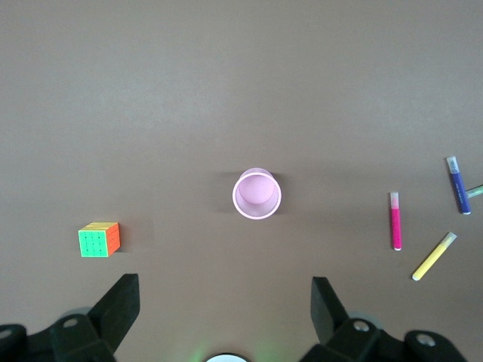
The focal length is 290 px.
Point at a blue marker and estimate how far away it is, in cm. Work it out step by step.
Position in the image: (462, 197)
Endpoints: (451, 157), (466, 213)
Size in pixels = √((466 - 451)² + (213 - 157)²) = 58 px
True size ≈ 12.7 cm
Distance from the camera = focal length · true size / size in pixels = 290 · 12.7 / 58 = 63.5 cm
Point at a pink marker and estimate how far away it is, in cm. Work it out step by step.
Position in the image: (395, 195)
Endpoints: (394, 192), (397, 249)
Size in pixels = √((397 - 394)² + (249 - 192)²) = 57 px
True size ≈ 12.8 cm
Distance from the camera = focal length · true size / size in pixels = 290 · 12.8 / 57 = 65.1 cm
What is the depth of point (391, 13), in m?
0.57
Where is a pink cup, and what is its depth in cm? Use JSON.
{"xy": [257, 192], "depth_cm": 63.1}
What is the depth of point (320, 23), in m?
0.58
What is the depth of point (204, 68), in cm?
60.2
